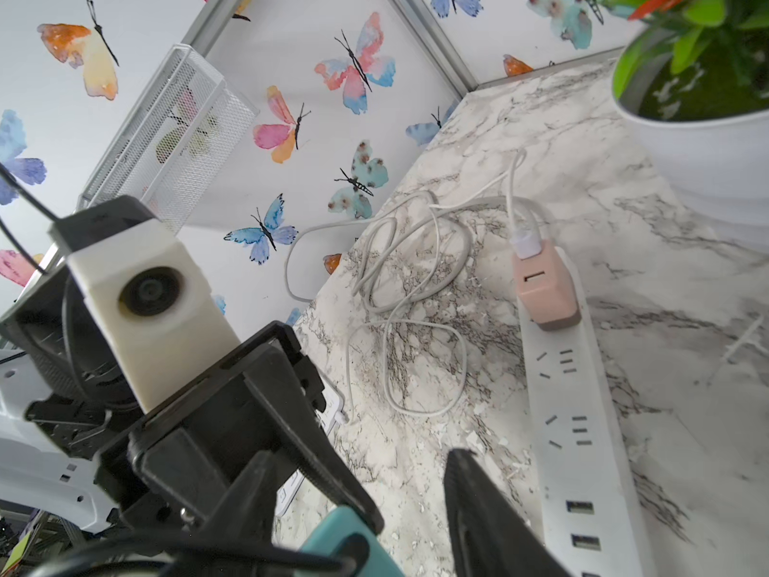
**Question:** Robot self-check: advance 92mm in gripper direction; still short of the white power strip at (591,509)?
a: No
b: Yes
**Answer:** a

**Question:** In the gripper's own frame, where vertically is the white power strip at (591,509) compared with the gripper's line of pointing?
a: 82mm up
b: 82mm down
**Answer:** b

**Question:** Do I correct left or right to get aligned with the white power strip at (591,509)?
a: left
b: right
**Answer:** b

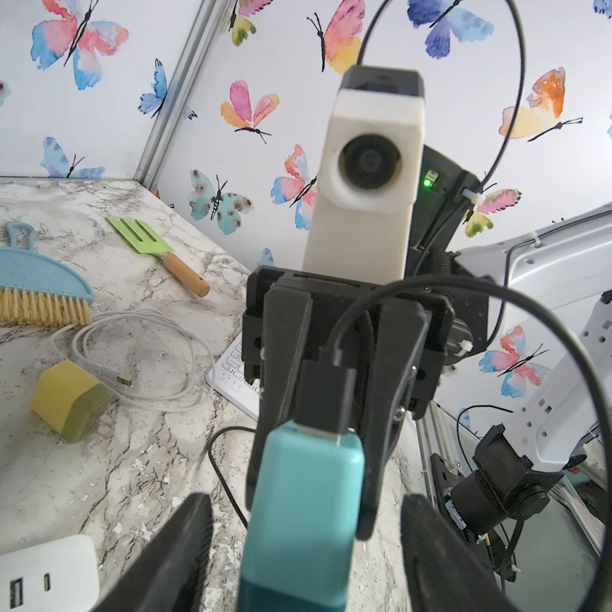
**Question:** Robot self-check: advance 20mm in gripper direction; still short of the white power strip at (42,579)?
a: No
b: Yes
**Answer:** b

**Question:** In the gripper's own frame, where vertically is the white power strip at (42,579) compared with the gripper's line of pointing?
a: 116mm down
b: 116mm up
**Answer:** a

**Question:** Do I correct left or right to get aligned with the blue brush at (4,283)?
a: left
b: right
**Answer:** a

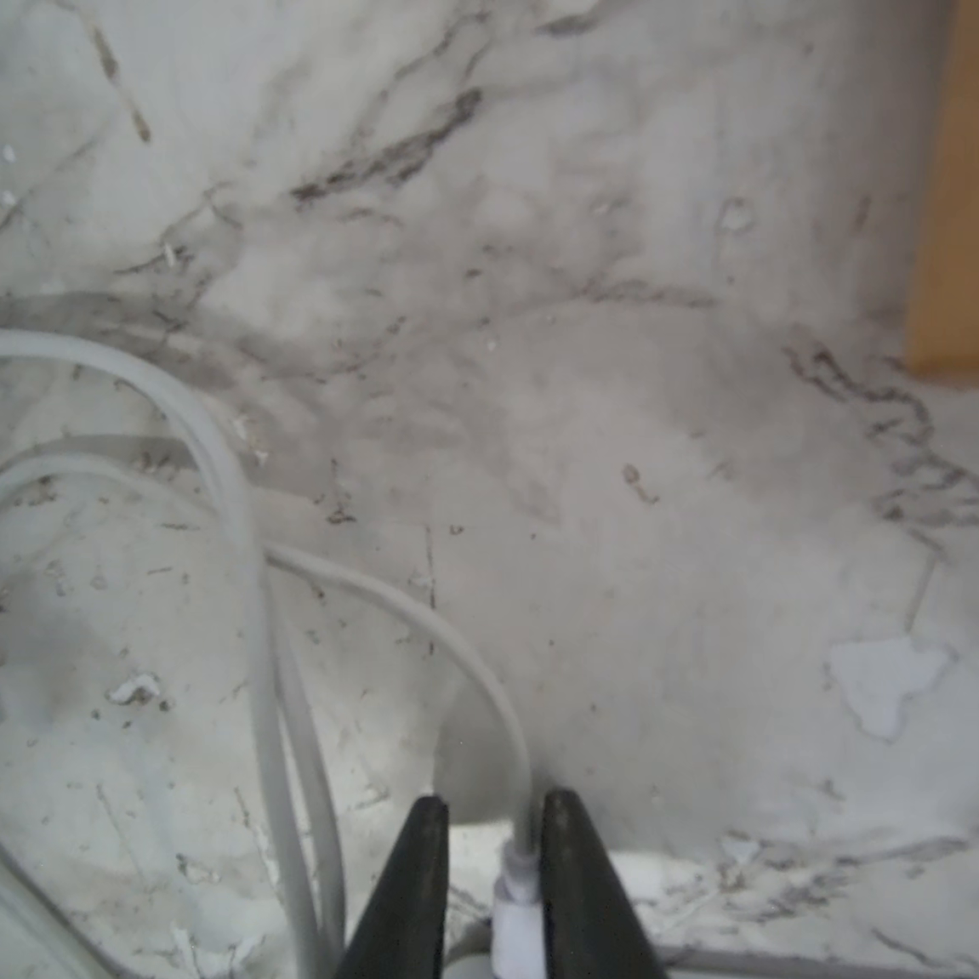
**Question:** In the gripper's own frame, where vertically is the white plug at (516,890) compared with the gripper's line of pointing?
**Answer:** 10mm down.

